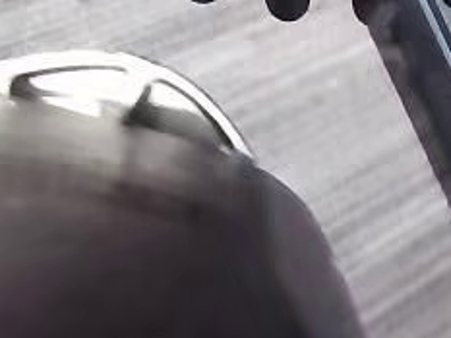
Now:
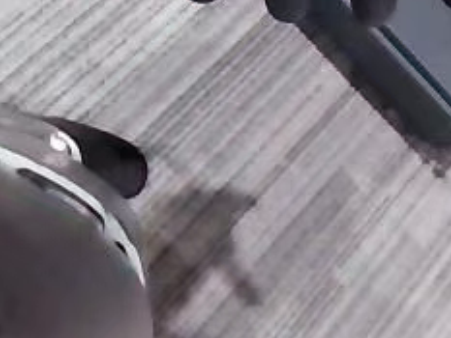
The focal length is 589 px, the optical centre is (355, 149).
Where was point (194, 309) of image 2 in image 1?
out of view
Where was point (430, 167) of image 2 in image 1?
out of view
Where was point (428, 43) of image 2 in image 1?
out of view
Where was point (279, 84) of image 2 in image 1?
out of view
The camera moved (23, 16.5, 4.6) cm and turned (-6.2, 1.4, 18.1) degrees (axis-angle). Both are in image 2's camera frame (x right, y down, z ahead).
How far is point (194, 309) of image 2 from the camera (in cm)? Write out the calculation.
Match in image 1: out of view, so can't triangulate
Depth ≈ 59.5 cm
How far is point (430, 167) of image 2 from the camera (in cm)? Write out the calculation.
Match in image 1: out of view, so can't triangulate
Depth ≈ 70.6 cm
